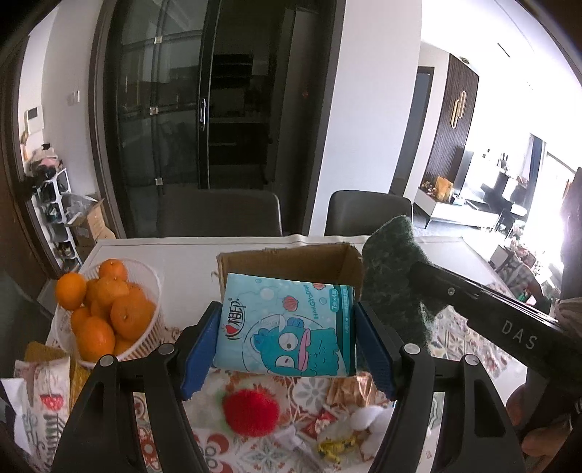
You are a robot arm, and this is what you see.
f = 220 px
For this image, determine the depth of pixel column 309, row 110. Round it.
About 134 cm
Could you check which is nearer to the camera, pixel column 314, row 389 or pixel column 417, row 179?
Pixel column 314, row 389
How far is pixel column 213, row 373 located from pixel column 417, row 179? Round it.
About 311 cm
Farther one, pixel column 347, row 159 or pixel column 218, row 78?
Pixel column 218, row 78
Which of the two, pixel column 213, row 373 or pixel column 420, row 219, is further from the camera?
Pixel column 420, row 219
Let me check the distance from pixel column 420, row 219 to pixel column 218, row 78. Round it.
About 328 cm
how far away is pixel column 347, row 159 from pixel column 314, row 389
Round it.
About 139 cm
